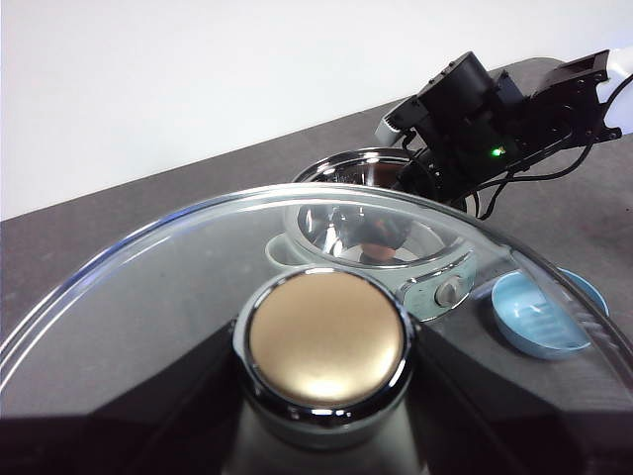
Prompt: Estimate depth: the lid at pixel x=118, y=297. Give it in cm. No need to be exact. Format: JSON
Response: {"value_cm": 16}

Prompt: Can you estimate how far point x=135, y=61 is from the lid at pixel x=118, y=297, in cm? No need to be exact. Format: JSON
Response: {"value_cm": 72}

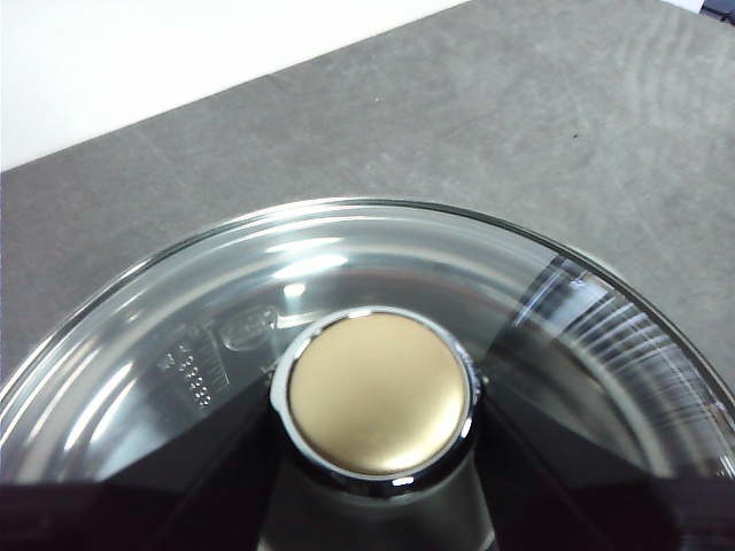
Prompt: Estimate depth: the grey table at pixel x=459, y=138. Give it in cm. No need to be exact. Format: JSON
Response: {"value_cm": 51}

Prompt: Can you estimate how far the grey table at pixel x=459, y=138 is from the lid at pixel x=208, y=333, in cm? No need to be exact. Format: JSON
Response: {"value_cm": 41}

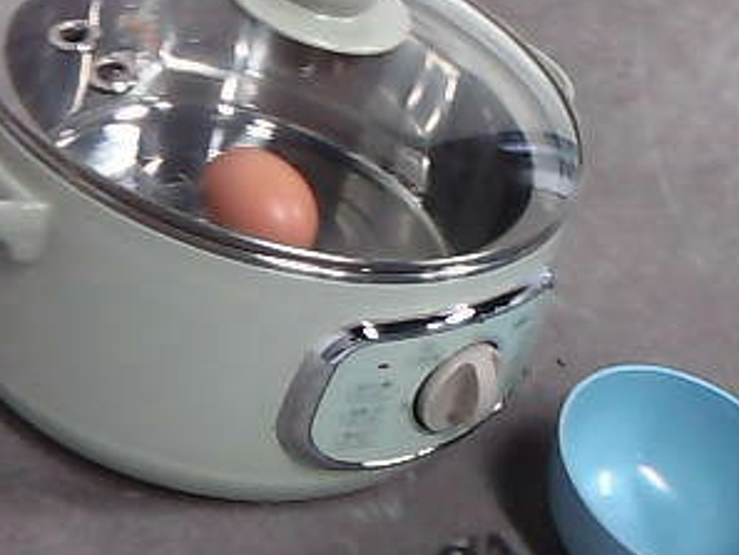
Prompt: Estimate depth: the egg at pixel x=260, y=200. Give it in cm. No need to be exact. Format: JSON
Response: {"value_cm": 47}

Prompt: Can you estimate how far point x=603, y=247 is from the egg at pixel x=260, y=200, in cm? No need to be exact. Format: JSON
Response: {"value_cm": 26}

